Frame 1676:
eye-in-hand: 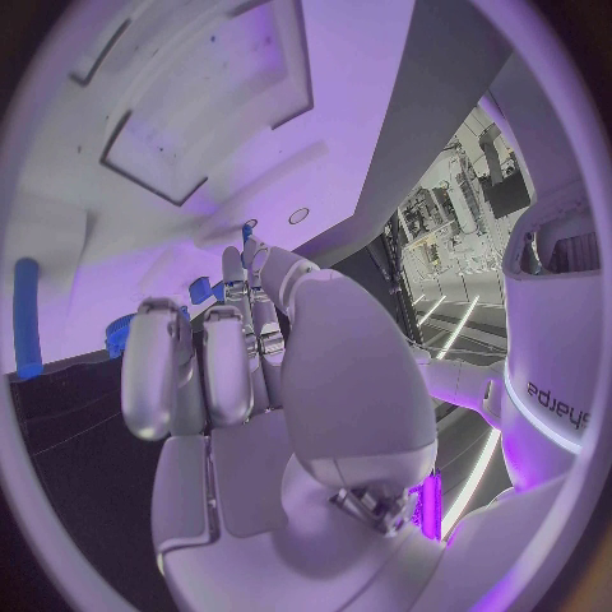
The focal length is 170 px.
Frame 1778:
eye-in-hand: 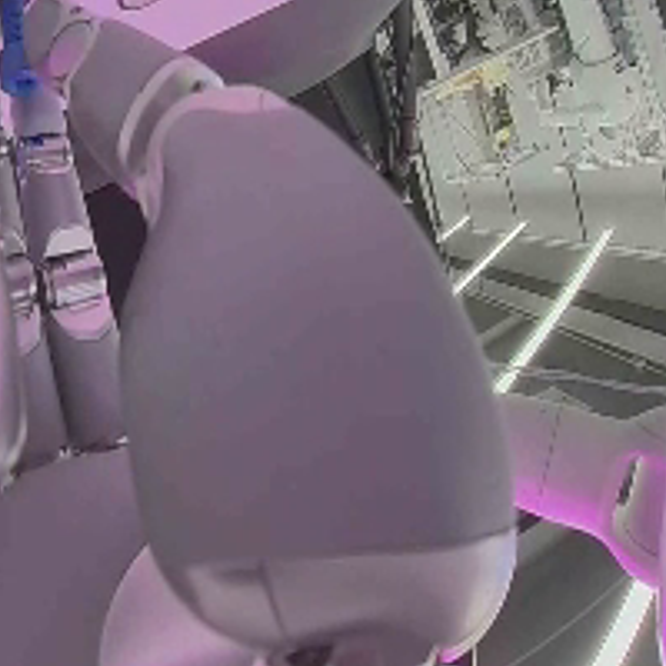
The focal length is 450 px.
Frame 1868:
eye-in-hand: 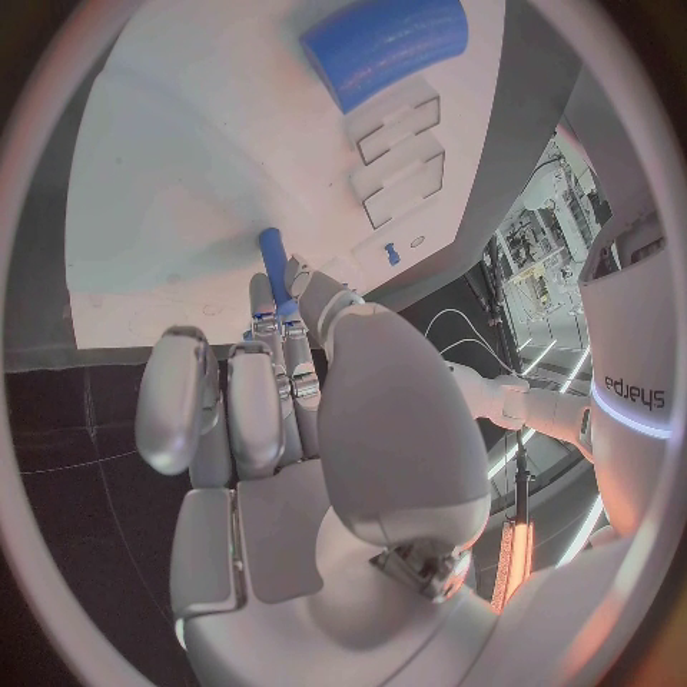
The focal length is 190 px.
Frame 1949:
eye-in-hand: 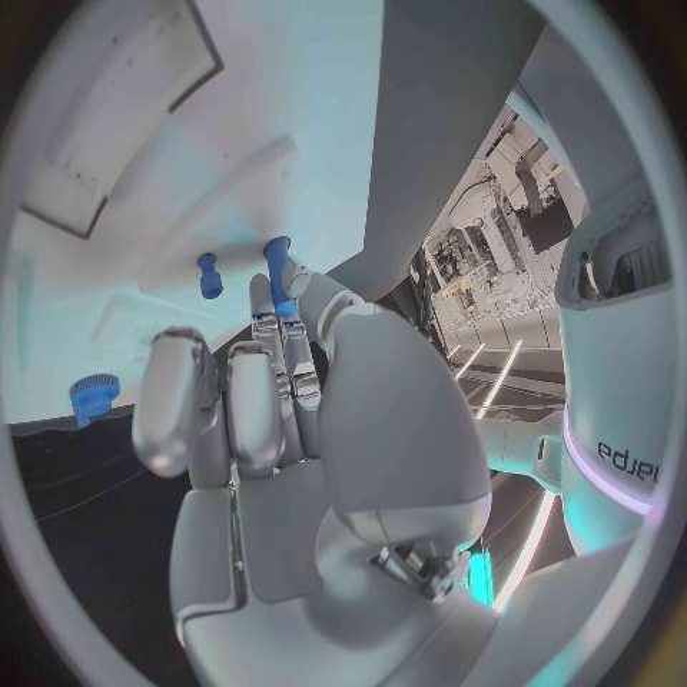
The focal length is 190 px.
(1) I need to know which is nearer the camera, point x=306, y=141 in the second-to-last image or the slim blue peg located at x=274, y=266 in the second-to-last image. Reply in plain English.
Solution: Point x=306, y=141 in the second-to-last image is in front.
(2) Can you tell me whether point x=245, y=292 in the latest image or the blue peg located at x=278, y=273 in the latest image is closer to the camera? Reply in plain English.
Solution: The blue peg located at x=278, y=273 in the latest image is the nearer one.
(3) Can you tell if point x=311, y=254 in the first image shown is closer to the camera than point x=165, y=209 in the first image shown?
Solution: no
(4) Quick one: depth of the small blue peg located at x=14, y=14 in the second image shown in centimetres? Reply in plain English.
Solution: Roughly 8.3 centimeters from the viewpoint.
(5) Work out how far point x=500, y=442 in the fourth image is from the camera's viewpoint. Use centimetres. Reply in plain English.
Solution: Looks like 30.0 centimeters.
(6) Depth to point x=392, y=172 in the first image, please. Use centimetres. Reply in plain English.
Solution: About 17.5 centimeters from the camera.
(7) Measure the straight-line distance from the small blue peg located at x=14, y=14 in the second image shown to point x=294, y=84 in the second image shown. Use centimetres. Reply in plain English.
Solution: That's roughly 49.8 centimeters.
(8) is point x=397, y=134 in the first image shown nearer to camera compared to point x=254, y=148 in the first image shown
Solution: no
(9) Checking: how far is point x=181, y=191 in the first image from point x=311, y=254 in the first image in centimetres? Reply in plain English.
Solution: The distance is about 30.3 centimeters.
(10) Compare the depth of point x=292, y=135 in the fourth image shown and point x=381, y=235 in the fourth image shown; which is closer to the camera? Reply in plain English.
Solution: Point x=292, y=135 in the fourth image shown is in front.
